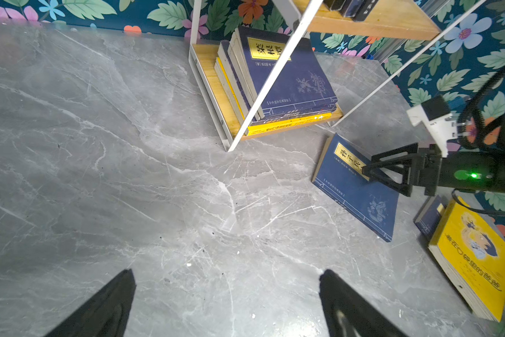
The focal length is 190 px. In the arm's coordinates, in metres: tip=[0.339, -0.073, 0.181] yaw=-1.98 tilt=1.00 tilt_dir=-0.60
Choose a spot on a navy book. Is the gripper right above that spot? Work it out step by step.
Navy book: at (300, 92)
Spot straight below the gripper: (186, 285)
Offset right in the image ≈ 0.152 m
Offset up in the image ≈ 0.264 m
Image right, in the arm's axes = (cos(yaw), sin(yaw)) = (cos(-1.98), sin(-1.98)) = (-0.398, -0.917)
Image up, in the arm's axes = (-sin(yaw), cos(yaw)) = (0.917, -0.398)
Move = offset right * image right + offset up * image up = 0.152 * (-0.398, -0.917) + 0.264 * (0.917, -0.398) = (0.182, -0.244) m
New position = tip + move = (0.339, -0.073) + (0.182, -0.244) = (0.521, -0.317) m
Distance to move = sqrt(0.182^2 + (-0.244)^2) = 0.304 m
Lined up (within 0.02 m)? 0.304 >= 0.02, so no
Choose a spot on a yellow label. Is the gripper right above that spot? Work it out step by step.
Yellow label: at (344, 154)
Spot straight below the gripper: (186, 285)
Offset right in the image ≈ 0.307 m
Offset up in the image ≈ 0.226 m
Image right, in the arm's axes = (cos(yaw), sin(yaw)) = (cos(-1.98), sin(-1.98)) = (-0.398, -0.917)
Image up, in the arm's axes = (-sin(yaw), cos(yaw)) = (0.917, -0.398)
Move = offset right * image right + offset up * image up = 0.307 * (-0.398, -0.917) + 0.226 * (0.917, -0.398) = (0.085, -0.371) m
New position = tip + move = (0.339, -0.073) + (0.085, -0.371) = (0.424, -0.444) m
Distance to move = sqrt(0.085^2 + (-0.371)^2) = 0.381 m
Lined up (within 0.02 m)? 0.381 >= 0.02, so no
